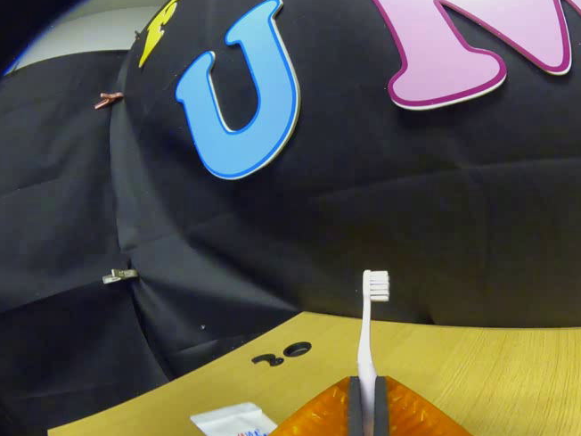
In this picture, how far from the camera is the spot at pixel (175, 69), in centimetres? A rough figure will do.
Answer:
Looks like 51 cm.
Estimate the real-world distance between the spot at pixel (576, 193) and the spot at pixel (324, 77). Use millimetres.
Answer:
Straight line: 312 mm.
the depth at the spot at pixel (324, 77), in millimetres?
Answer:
Roughly 311 mm from the viewpoint.
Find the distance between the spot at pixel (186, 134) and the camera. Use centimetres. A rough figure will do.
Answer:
Approximately 55 cm.
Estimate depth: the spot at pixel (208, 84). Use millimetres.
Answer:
Roughly 453 mm from the viewpoint.
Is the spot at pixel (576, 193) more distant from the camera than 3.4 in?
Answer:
yes
